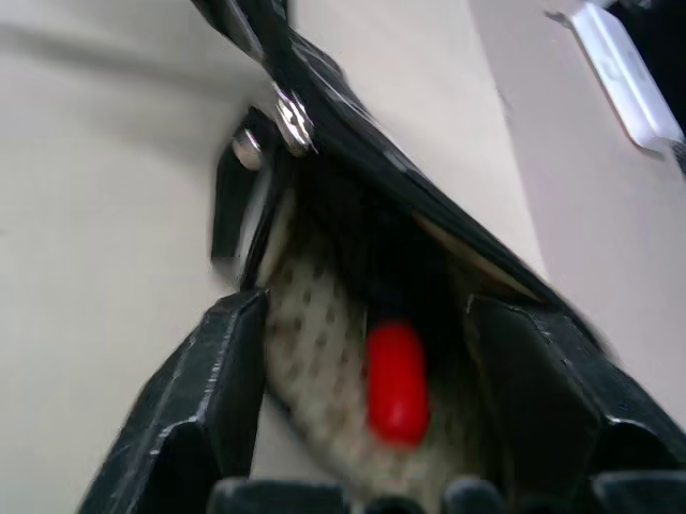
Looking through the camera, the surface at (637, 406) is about 60 millimetres away.
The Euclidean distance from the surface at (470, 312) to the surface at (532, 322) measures 24 millimetres.
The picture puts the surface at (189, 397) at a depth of 61 millimetres.
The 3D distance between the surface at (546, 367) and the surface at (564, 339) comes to 6 millimetres.
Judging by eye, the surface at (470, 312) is 97 millimetres from the camera.
